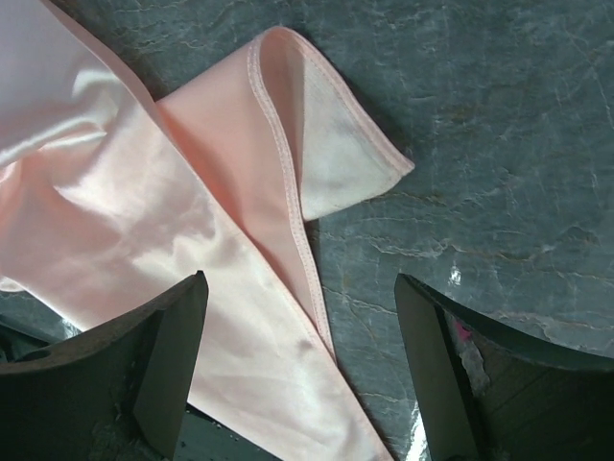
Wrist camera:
Input: I need to center on the cloth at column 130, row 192. Shift left or right?
Output: Left.
Input: Along the gripper's axis, how far is the cloth ahead of the jaws? I need it in cm.
Output: Approximately 11.4 centimetres.
